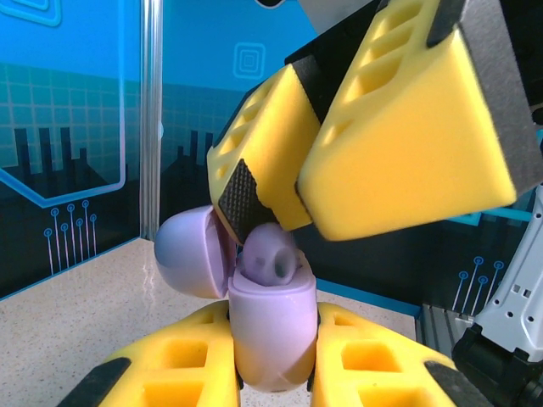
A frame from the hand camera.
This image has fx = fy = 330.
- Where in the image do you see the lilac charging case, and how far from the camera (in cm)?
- (x=271, y=326), 6.6 centimetres
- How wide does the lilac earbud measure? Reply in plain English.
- The real-world width of the lilac earbud is close to 1.3 centimetres.
